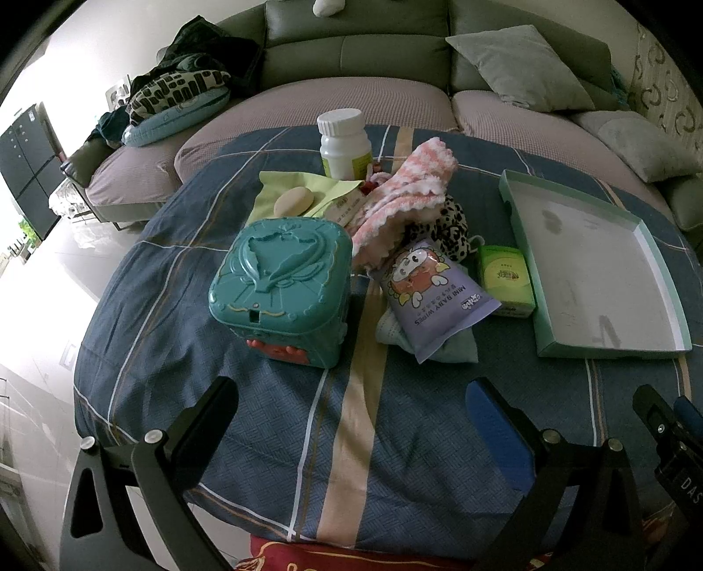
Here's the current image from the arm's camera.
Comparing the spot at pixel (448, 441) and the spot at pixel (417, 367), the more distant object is the spot at pixel (417, 367).
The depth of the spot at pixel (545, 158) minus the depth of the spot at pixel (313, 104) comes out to -7 inches.
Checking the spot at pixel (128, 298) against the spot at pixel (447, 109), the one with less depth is the spot at pixel (128, 298).
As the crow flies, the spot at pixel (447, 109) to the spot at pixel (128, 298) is 31 inches.
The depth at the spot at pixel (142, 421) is 6 inches.
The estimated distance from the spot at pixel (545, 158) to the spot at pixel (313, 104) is 21 inches.
